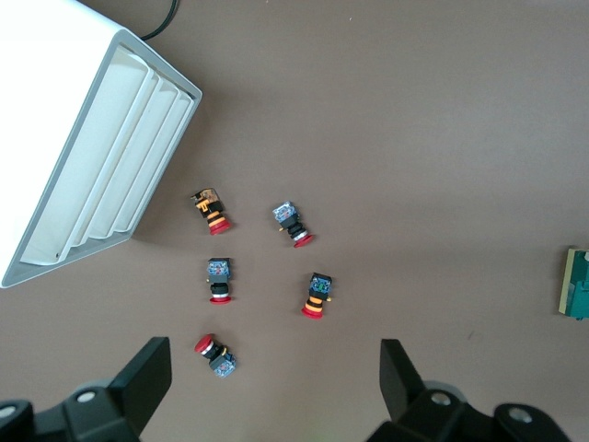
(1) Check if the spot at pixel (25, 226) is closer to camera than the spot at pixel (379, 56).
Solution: Yes.
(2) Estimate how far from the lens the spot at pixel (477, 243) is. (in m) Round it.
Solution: The camera sees the spot at pixel (477, 243) at a depth of 0.64 m.
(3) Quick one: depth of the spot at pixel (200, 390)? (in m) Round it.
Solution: The distance between the camera and the spot at pixel (200, 390) comes out to 0.67 m.
